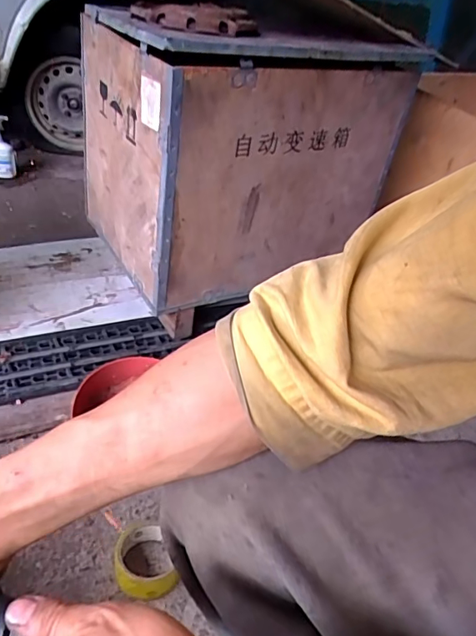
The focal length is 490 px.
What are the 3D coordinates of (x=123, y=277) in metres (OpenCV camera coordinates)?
(-0.300, -0.106, 1.286)

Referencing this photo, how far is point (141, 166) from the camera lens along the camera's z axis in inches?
35.19

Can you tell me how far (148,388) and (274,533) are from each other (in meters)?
0.118

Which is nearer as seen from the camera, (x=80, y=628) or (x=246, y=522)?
(x=80, y=628)

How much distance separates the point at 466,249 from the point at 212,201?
728 mm

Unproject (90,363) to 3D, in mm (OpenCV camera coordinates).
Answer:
(-313, 96, 1042)

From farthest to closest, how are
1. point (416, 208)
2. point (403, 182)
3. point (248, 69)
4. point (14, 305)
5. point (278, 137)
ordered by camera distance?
point (403, 182) > point (14, 305) > point (278, 137) > point (248, 69) > point (416, 208)

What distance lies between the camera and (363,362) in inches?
11.95

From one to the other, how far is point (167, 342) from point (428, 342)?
890mm

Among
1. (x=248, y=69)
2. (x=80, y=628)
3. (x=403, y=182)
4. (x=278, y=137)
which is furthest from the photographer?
(x=403, y=182)

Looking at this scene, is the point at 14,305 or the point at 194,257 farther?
the point at 14,305

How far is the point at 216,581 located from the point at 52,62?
198.7 cm

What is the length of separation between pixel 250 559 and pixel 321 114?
0.817 metres

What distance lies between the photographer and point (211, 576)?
0.325 m

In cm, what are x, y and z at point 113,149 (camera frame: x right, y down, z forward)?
(-25.4, -34.3, 99.0)

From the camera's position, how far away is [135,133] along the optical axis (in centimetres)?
88.8

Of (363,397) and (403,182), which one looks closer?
(363,397)

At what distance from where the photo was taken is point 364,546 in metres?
0.322

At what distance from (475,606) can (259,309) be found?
242 millimetres

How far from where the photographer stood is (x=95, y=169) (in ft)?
3.730

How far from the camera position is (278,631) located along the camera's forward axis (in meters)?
0.327

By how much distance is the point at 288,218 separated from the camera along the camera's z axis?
1.058 metres

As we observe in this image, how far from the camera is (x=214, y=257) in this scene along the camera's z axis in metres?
1.020
